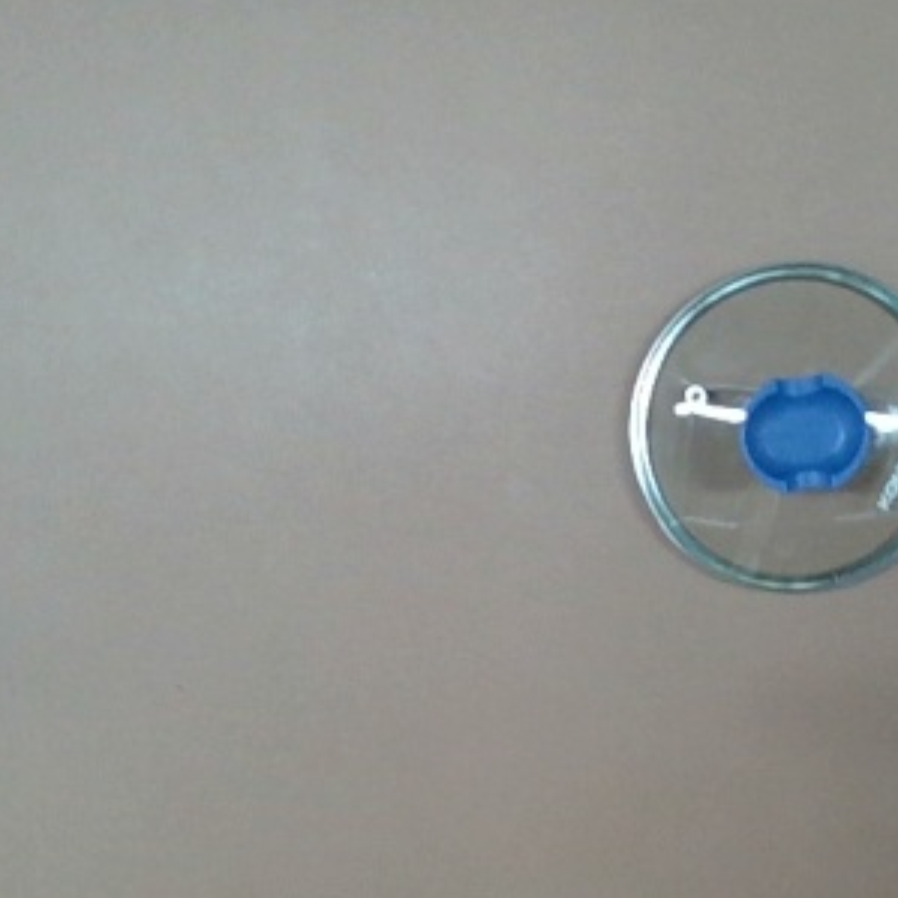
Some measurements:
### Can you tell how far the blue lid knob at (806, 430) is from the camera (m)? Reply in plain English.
I'd say 0.570 m.

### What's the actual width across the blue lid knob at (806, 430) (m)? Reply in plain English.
0.059 m wide.

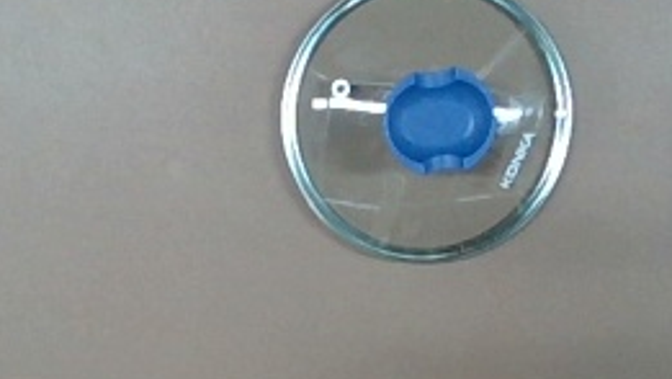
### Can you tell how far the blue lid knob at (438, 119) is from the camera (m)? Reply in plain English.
I'd say 0.552 m.

